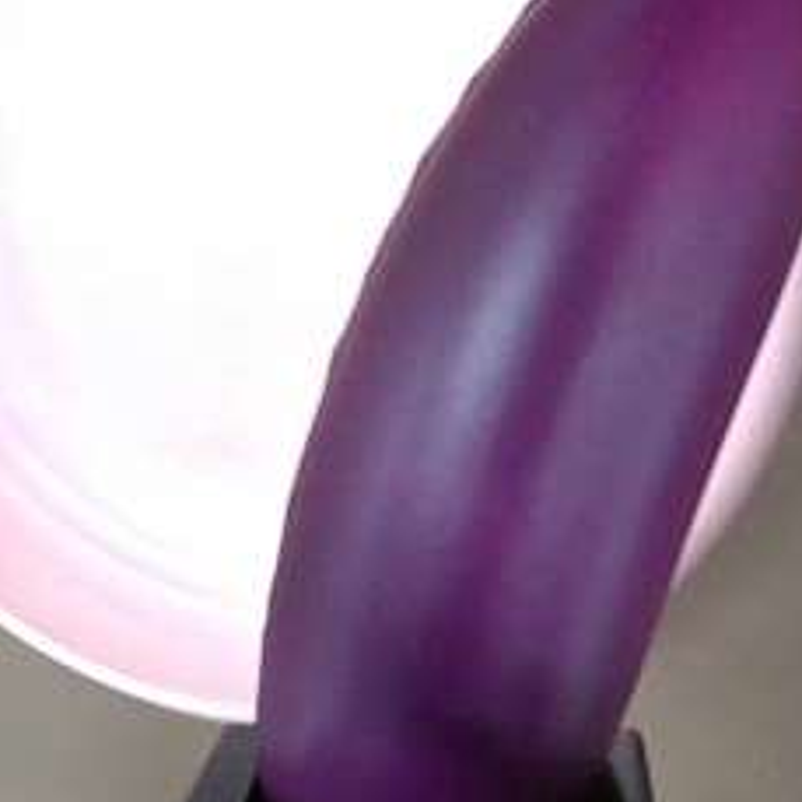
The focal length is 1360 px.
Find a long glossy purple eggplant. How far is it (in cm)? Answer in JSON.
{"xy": [583, 260], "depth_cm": 11.9}
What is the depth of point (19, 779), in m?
0.307
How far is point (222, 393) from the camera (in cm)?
26.5
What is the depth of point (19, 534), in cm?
27.0
